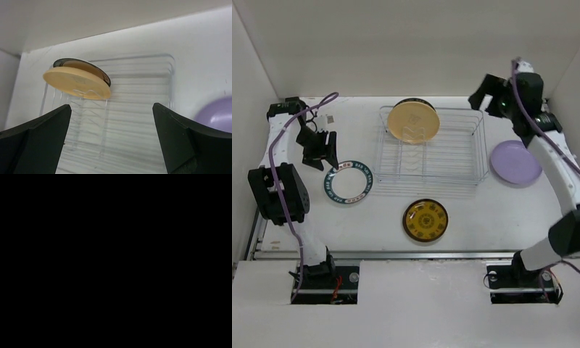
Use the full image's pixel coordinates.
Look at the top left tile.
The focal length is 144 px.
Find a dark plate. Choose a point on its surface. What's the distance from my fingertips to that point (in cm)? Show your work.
Where the fingertips would meet: at (111, 106), depth ≈ 14.9 cm
Dark plate: at (83, 64), depth ≈ 36.4 cm
Ahead = object depth - fingertip depth = 36.4 - 14.9 = 21.5 cm
Right of the fingertips ≈ -7.8 cm
Down from the fingertips ≈ -7.8 cm
Straight-line distance = sqrt(ahead^2 + right^2 + down^2) = sqrt(21.5^2 + (-7.8)^2 + (-7.8)^2) = 24.2 cm
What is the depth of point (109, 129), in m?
0.460
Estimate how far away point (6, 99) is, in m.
0.775
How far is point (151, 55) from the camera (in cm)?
46.4
